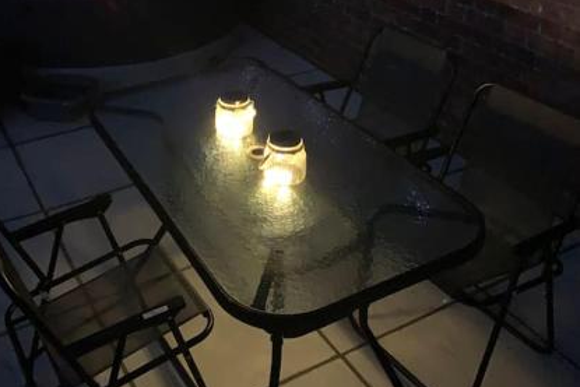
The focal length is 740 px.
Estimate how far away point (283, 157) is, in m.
2.113
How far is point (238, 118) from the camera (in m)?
2.404
